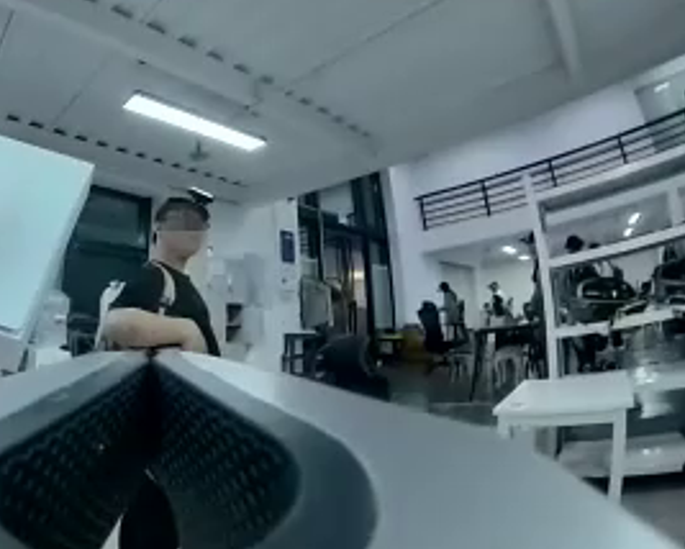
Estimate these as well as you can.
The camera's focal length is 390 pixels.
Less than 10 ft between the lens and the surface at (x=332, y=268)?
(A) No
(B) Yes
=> (A)
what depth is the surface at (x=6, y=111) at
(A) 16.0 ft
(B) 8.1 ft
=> (B)
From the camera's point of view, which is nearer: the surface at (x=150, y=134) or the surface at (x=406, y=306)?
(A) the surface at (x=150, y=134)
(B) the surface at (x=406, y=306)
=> (A)
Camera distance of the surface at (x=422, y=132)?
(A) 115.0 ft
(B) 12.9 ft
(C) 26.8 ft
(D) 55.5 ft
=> (B)
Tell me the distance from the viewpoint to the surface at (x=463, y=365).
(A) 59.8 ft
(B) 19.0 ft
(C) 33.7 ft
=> (B)
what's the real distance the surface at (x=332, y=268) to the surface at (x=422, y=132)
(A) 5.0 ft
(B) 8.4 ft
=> (B)
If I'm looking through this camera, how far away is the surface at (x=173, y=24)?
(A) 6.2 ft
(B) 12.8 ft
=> (A)
